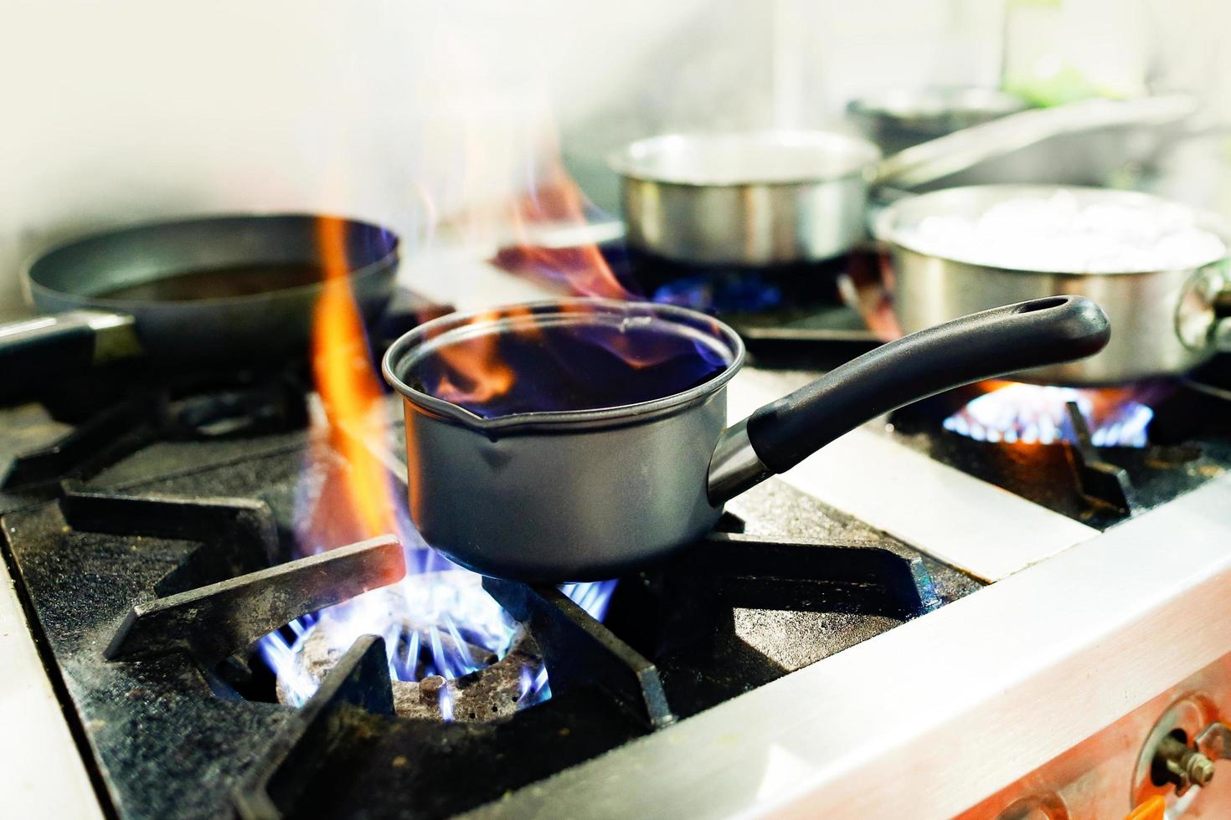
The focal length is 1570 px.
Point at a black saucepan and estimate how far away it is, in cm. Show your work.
Location: (646, 419)
Opposite edges: (409, 463), (1108, 335)
Size in the image = √((1108 − 409)² + (463 − 335)²) = 711 px
True size ≈ 29.4 cm
Distance = focal length × true size / size in the image = 1570 × 29.4 / 711 = 64.9 cm
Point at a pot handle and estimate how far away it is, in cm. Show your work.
Location: (905, 381)
Opposite edges: (709, 469), (1094, 304)
Size in the image = √((1094 − 709)² + (469 − 304)²) = 419 px
True size ≈ 16.8 cm
Distance = focal length × true size / size in the image = 1570 × 16.8 / 419 = 62.9 cm
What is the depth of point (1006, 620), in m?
0.661
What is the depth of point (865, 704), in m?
0.615
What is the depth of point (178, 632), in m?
0.659
